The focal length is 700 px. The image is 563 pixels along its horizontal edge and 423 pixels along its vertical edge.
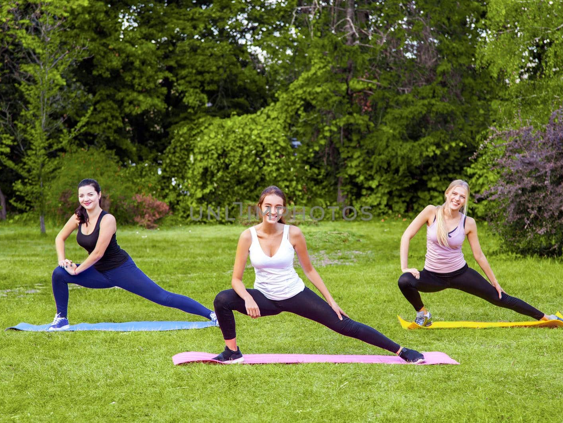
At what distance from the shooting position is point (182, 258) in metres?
12.5

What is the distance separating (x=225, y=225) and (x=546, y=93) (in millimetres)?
9743

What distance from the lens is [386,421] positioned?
13.7 ft

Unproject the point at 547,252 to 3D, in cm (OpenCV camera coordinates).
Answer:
(446, 68, 1170)

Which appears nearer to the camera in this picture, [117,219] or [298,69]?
[117,219]

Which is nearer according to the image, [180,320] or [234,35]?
[180,320]

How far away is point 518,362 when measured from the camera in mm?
5481

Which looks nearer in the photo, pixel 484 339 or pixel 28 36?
pixel 484 339

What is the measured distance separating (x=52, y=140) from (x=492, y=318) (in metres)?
15.7

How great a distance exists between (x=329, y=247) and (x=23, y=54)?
11.2m

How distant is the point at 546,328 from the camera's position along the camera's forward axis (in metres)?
6.73

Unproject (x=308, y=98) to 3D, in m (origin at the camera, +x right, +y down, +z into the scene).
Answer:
(0.79, -3.29, 20.46)

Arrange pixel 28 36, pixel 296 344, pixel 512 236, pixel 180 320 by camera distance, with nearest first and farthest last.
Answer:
pixel 296 344, pixel 180 320, pixel 512 236, pixel 28 36

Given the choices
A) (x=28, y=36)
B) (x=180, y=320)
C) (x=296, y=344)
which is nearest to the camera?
(x=296, y=344)

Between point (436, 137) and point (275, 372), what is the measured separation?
49.7ft

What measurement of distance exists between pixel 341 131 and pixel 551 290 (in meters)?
12.7

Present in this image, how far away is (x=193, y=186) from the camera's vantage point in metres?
20.0

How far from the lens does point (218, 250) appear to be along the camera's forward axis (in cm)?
1370

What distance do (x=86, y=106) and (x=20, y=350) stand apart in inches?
649

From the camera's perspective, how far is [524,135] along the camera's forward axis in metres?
11.6

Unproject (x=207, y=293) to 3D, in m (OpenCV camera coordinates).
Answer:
(-0.97, 1.07, 9.10)

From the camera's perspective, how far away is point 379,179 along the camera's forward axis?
2079 cm

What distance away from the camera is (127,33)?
830 inches
